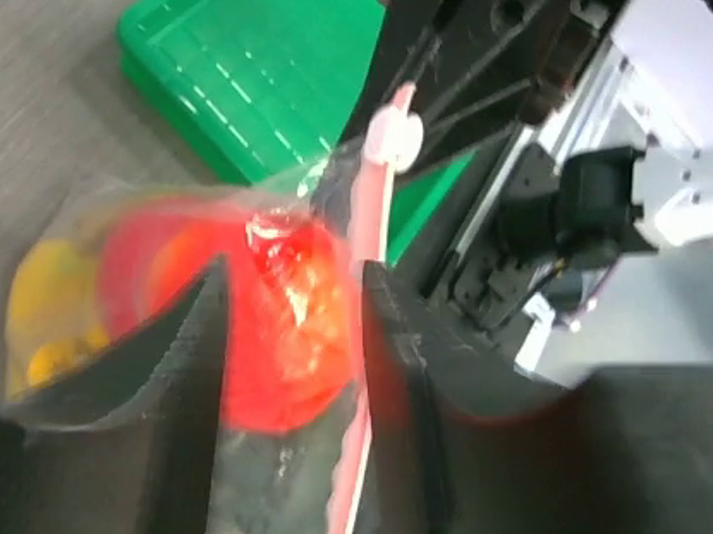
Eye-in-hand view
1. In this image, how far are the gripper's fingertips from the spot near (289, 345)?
Approx. 5.6 cm
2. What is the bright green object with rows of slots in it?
A plastic basket or tray
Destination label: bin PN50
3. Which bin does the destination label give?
PN50
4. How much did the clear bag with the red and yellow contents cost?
I can't tell its price from the photo.
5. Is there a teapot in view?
No, there isn't
